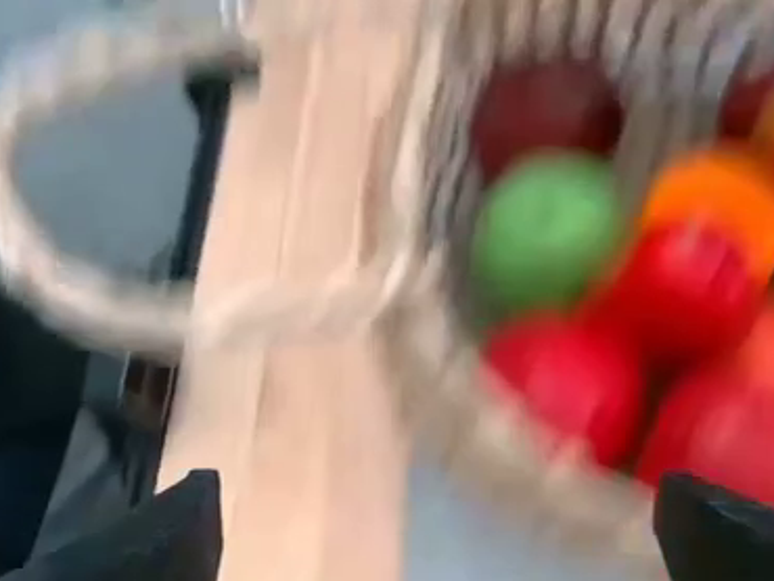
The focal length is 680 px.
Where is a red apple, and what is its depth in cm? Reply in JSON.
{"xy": [680, 299], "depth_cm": 24.8}
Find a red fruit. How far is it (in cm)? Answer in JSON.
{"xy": [574, 375], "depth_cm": 24.9}
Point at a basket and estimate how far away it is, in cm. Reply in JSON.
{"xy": [729, 38], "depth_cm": 38.0}
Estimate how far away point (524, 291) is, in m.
0.333
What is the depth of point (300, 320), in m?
0.180
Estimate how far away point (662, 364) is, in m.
0.270
